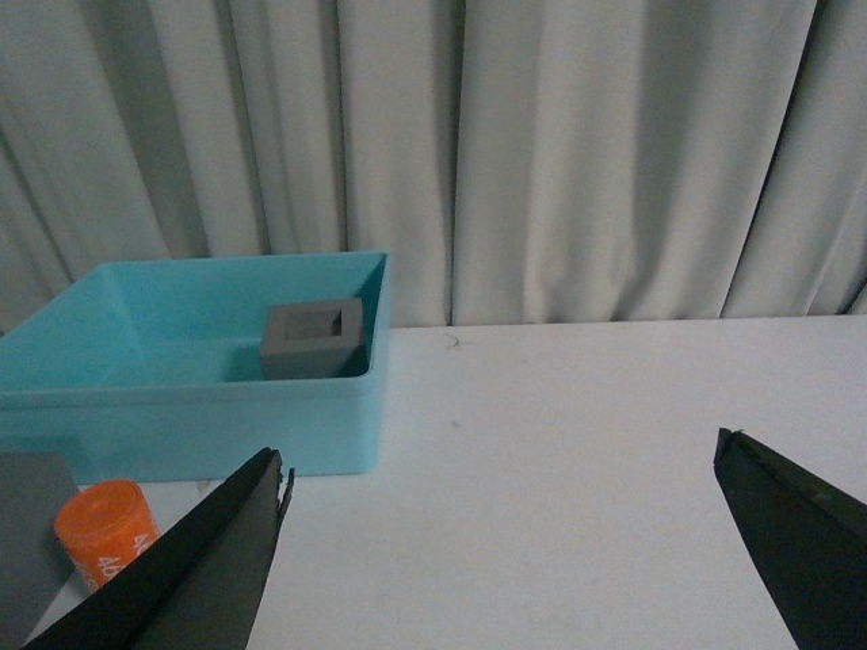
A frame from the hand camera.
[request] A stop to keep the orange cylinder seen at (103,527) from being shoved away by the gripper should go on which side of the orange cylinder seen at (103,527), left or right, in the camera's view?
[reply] left
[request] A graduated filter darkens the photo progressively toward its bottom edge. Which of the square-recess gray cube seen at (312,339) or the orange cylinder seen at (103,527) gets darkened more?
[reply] the orange cylinder
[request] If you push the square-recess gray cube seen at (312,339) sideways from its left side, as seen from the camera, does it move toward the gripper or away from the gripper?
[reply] toward the gripper
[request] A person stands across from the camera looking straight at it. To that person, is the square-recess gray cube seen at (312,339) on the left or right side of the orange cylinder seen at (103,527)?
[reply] left
